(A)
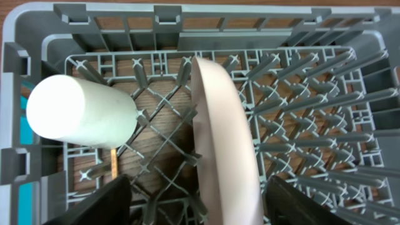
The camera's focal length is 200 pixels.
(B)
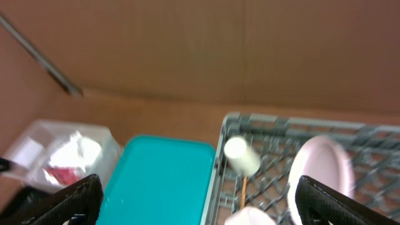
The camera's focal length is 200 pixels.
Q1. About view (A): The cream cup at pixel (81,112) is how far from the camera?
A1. About 17.3 cm

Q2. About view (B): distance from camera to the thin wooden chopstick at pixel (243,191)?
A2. About 50.0 cm

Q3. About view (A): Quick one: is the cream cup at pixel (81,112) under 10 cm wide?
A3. Yes

